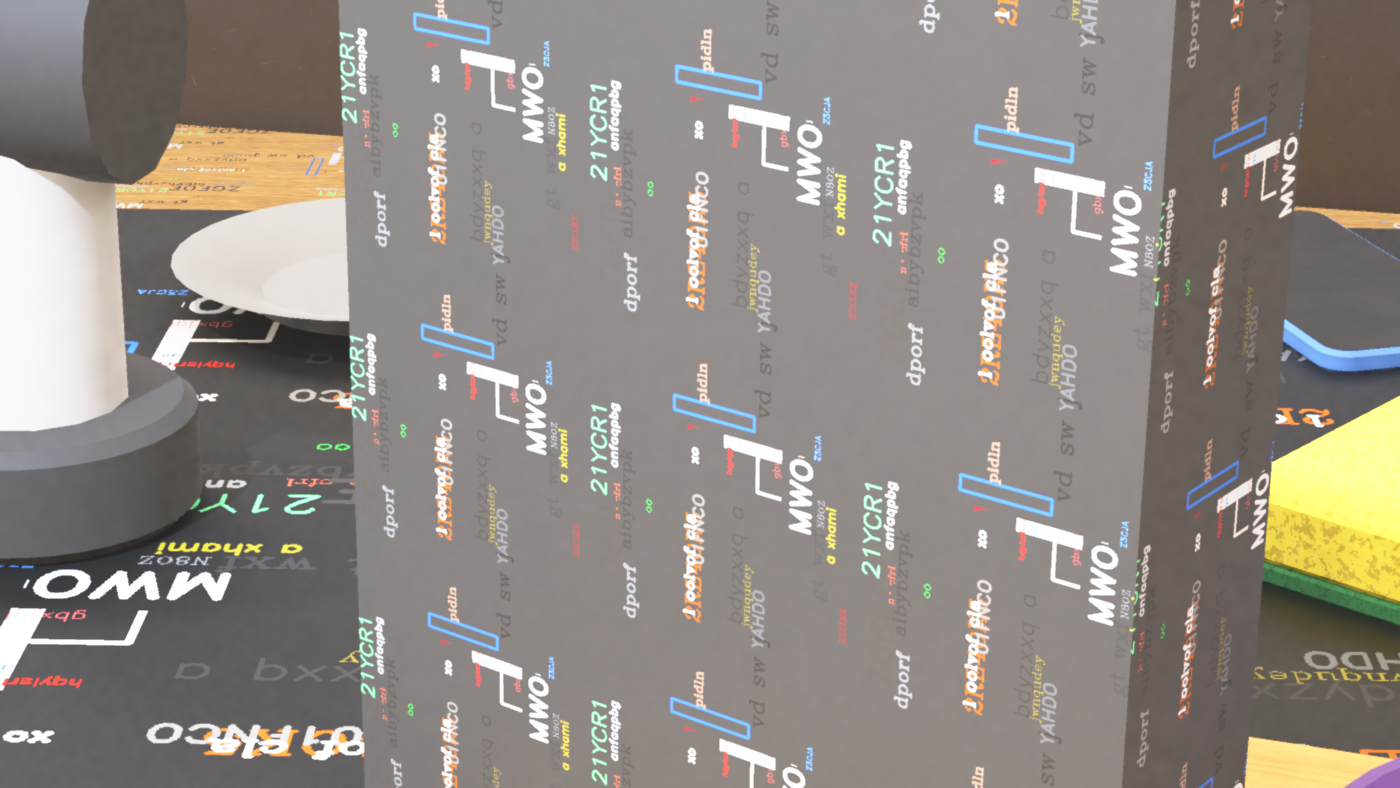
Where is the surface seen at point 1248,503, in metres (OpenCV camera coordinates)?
(0.103, 0.021, 0.555)

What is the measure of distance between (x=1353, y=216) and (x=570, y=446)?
352.6 centimetres

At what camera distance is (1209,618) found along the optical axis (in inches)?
21.76

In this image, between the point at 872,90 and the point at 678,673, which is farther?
the point at 678,673

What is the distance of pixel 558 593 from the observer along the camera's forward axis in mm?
612

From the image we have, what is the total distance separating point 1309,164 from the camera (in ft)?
13.16

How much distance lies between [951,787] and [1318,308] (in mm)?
524

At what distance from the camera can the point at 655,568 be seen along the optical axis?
0.59 meters

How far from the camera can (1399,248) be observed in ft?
3.74

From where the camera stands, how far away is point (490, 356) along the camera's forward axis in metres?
0.60

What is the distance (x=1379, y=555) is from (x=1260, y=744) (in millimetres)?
90

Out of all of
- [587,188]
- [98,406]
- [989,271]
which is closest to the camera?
[989,271]

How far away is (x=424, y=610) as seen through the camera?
63.8cm

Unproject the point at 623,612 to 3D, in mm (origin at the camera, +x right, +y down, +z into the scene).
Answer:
(-16, 45, 602)

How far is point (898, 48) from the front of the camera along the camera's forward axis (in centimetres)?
52.2

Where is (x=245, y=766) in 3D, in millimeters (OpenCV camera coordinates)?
(-113, 93, 735)

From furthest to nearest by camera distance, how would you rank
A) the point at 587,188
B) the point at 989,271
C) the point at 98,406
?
the point at 98,406, the point at 587,188, the point at 989,271

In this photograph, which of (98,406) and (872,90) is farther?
(98,406)

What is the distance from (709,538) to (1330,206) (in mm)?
3559

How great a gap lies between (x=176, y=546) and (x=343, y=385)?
139 mm

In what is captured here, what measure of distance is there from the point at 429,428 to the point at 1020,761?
5.89 inches

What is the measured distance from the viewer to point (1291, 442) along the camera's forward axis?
0.95 m
